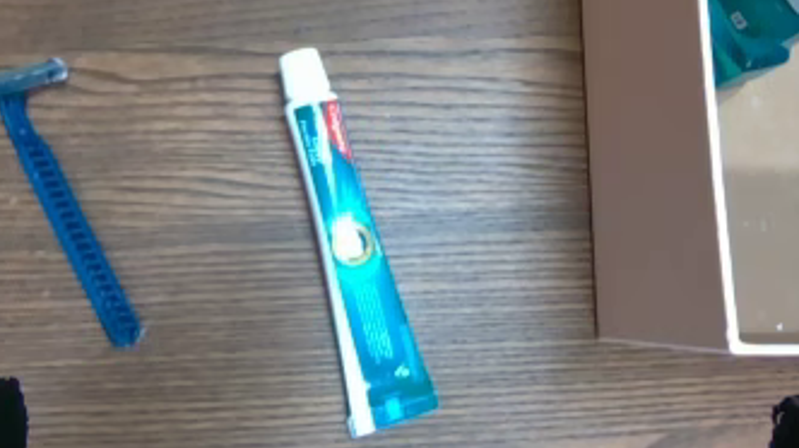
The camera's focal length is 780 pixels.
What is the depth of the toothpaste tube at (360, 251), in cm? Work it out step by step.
True size ~ 13.4 cm
Opposite edges: (324, 68), (395, 423)
Size in pixels = sqrt((395 - 324)**2 + (423 - 68)**2) = 362 px
Depth = focal length * true size / size in pixels = 780 * 13.4 / 362 = 28.9 cm
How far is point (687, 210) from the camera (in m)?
0.234
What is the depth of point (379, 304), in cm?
28.6
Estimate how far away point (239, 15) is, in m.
0.318
